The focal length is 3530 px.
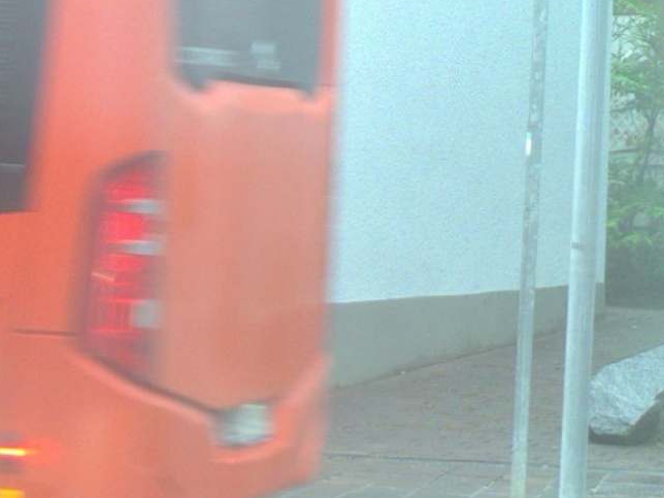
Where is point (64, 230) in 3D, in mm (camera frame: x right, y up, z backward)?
(-773, 55, -10236)

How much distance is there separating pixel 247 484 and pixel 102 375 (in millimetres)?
522

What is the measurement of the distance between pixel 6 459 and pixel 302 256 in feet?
3.49

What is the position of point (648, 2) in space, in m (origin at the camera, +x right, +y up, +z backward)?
(2.22, 1.71, -24.71)

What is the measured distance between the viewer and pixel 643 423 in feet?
57.3

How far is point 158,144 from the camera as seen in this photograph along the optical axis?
10145 millimetres

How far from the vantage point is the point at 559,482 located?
16.3 m

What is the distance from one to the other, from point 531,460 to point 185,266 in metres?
7.12

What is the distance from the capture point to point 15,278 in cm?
1030

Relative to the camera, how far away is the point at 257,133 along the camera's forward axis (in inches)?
400

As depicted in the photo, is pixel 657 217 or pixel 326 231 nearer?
pixel 326 231

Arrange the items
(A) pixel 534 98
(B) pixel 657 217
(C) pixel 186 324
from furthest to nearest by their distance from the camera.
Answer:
(B) pixel 657 217, (A) pixel 534 98, (C) pixel 186 324

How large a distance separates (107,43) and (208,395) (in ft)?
3.51

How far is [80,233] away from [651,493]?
614 centimetres

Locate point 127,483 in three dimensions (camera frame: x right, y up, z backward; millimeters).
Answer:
(-588, -671, -10204)

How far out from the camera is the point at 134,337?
10.2 metres

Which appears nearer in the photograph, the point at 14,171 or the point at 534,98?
the point at 14,171

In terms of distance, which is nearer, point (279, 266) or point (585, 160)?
point (279, 266)

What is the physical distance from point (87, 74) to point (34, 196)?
0.43m

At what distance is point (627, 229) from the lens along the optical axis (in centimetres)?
2449

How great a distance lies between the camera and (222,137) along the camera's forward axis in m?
10.1

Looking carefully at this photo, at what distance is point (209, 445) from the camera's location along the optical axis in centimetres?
1022

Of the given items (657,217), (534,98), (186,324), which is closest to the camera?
(186,324)
